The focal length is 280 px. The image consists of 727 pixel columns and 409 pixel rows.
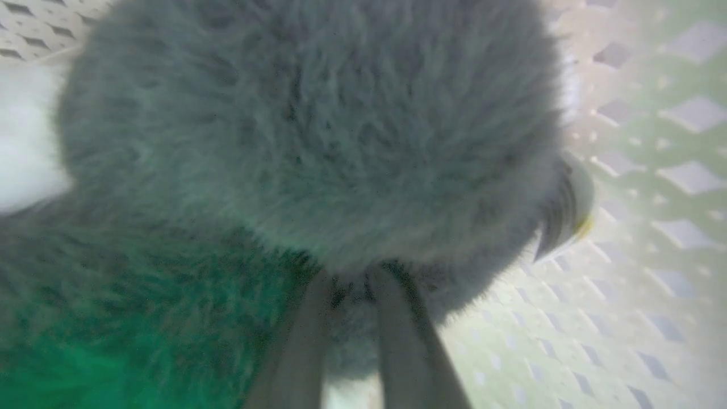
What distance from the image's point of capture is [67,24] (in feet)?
0.342
